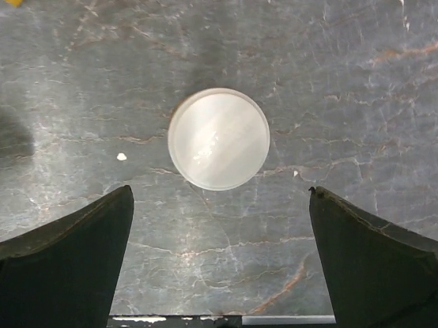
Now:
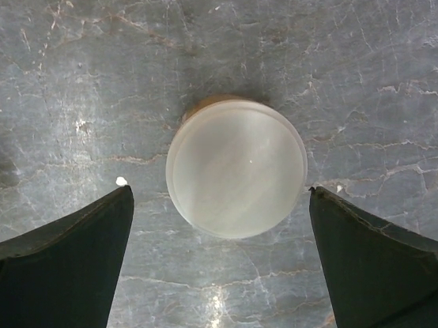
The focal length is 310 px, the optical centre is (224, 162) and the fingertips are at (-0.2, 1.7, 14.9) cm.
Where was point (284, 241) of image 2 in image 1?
[251, 215]
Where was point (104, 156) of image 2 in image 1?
[110, 135]
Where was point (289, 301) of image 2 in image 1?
[254, 269]
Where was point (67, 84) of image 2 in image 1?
[86, 74]
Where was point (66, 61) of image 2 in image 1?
[86, 56]
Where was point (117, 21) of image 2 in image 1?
[130, 30]
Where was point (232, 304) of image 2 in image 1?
[206, 270]
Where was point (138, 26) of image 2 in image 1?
[146, 35]
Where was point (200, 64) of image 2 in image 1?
[191, 67]
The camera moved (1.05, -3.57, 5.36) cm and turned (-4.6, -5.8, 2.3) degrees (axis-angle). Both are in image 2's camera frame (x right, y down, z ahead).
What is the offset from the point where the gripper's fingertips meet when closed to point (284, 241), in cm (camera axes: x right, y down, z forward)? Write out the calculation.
In image 1: (251, 215)
Lens distortion: small
Without the rotation = (251, 215) rotated by (4.6, 5.8, -2.3) degrees = (284, 188)
Parallax in y = 188 - 241 = -53 px
Pixels from centre = 188 - 162 = 26 px
Depth = (focal length × move down - pixels from centre × move ahead) / parallax = (310 × (-3.57) - 26 × 5.36) / (-53) = (-1106.7 - 139.36) / (-53) = -1246.06 / (-53) = 23.5 cm
Right of the camera = (x - centre x) × depth / focal length = (284 - 224) × 23.5 / 310 = 4.5 cm
Down from the camera = (y - centre y) × depth / focal length = (241 - 162) × 23.5 / 310 = 6.0 cm
From the fingertips = (right, down, depth) - fingertips = (4.5, 6.0, 23.5) - (-0.2, 1.7, 14.9) = (4.7, 4.3, 8.6) cm
Would the fingertips close on that exact spot? no
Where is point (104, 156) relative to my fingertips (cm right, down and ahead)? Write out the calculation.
In image 1: (110, 135)
Lens distortion: small
Without the rotation = (110, 135) rotated by (4.6, 5.8, -2.3) degrees = (142, 115)
Parallax in y = 115 - 156 = -41 px
Pixels from centre = 115 - 162 = -47 px
Depth = (focal length × move down - pixels from centre × move ahead) / parallax = (310 × (-3.57) - (-47) × 5.36) / (-41) = (-1106.7 - (-251.92)) / (-41) = -854.78 / (-41) = 20.8 cm
Right of the camera = (x - centre x) × depth / focal length = (104 - 224) × 20.8 / 310 = -8.1 cm
Down from the camera = (y - centre y) × depth / focal length = (156 - 162) × 20.8 / 310 = -0.4 cm
From the fingertips = (right, down, depth) - fingertips = (-8.1, -0.4, 20.8) - (-0.2, 1.7, 14.9) = (-7.9, -2.1, 5.9) cm
Would the fingertips close on that exact spot? no
